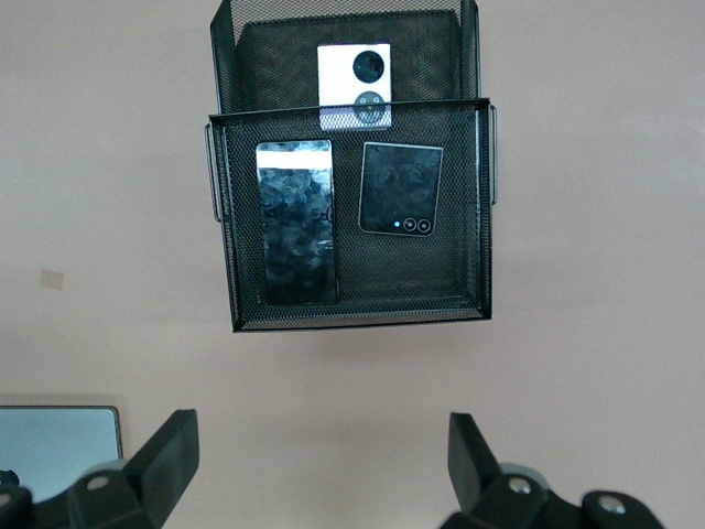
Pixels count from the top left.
Q1. The gripper tips — how far from the lavender phone located at [355, 87]?
A1. 36.8 centimeters.

Q2. In the direction the gripper is pointing, how far off is the black flip phone located at [399, 187]?
A2. 25.0 centimeters.

Q3. my fingertips and the slab located at [295, 220]: how far apart?
A3. 27.4 centimeters.

Q4. left or right of the jaws: the black flip phone located at [399, 187]
A4. Right.

Q5. Please tell me how far I should go up or down in the end effector's frame to center on the black flip phone located at [399, 187].
A5. Up 10.5 centimeters.

